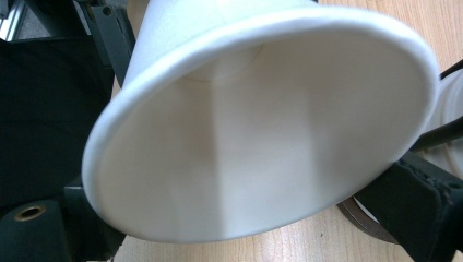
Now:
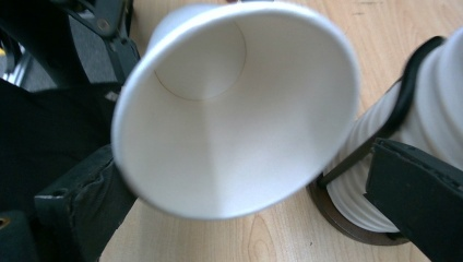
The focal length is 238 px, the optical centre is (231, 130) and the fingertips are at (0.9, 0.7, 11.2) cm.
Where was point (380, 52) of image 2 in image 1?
[424, 24]
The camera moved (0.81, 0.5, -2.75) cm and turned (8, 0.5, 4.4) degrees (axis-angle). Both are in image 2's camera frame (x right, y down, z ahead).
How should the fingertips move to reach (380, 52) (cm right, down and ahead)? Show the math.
In image 1: (424, 24)
Lens distortion: small
Corrected for the turn = (424, 24) rotated by (-8, -0.5, -4.4) degrees = (404, 49)
Parallax in x = 404 - 380 = 24 px
Pixels from centre = 404 - 231 = 173 px
Depth = (focal length × move right - pixels from centre × move ahead) / parallax = (238 × 0.81 - 173 × (-2.75)) / 24 = (192.78 - (-475.75)) / 24 = 668.53 / 24 = 27.9 cm
Right of the camera ≈ 17.7 cm
Down from the camera ≈ -9.2 cm
From the fingertips = (right, down, depth) - fingertips = (17.7, -9.2, 27.9) - (0.9, 0.7, 11.2) = (16.8, -9.9, 16.7) cm
Is that point where the fingertips would close? no
